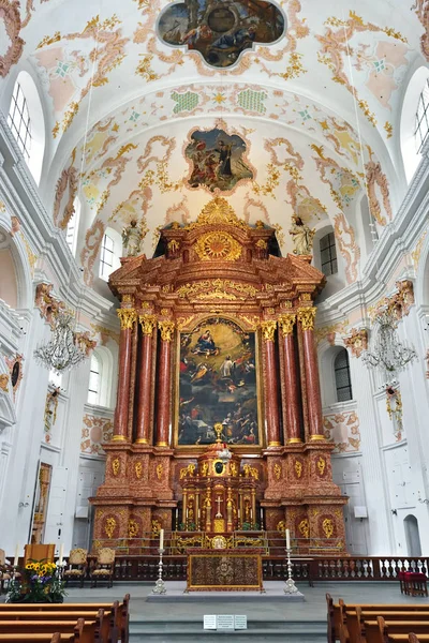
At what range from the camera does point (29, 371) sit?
517 inches

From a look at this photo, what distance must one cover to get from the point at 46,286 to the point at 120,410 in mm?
4972

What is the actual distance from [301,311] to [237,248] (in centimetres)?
360

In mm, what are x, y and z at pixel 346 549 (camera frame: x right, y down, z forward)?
(3837, 6603, 15914)

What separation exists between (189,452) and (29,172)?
31.5 feet

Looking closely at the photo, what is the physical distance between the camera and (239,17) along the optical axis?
559 inches

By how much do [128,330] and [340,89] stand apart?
9.72 meters

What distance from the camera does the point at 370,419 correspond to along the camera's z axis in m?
16.4

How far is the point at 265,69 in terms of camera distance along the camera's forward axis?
15609 millimetres

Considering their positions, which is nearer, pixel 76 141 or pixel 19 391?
pixel 19 391

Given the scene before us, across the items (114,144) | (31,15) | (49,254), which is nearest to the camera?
(31,15)

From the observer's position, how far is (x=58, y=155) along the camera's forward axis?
49.0 feet

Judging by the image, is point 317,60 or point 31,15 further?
point 317,60

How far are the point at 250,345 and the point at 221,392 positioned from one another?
1.98 metres

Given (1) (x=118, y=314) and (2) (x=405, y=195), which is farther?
(1) (x=118, y=314)

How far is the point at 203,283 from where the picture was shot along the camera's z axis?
776 inches

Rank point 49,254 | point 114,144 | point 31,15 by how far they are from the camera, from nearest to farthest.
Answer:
point 31,15 → point 49,254 → point 114,144

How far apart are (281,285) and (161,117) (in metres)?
6.76

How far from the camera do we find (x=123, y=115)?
1659cm

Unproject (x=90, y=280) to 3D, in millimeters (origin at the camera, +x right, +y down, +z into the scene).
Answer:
(-4158, -1386, 18438)

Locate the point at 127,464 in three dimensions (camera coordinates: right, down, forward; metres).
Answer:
(-2.62, 4.29, 16.45)

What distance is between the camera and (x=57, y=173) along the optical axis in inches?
586

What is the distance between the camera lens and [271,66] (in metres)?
15.5
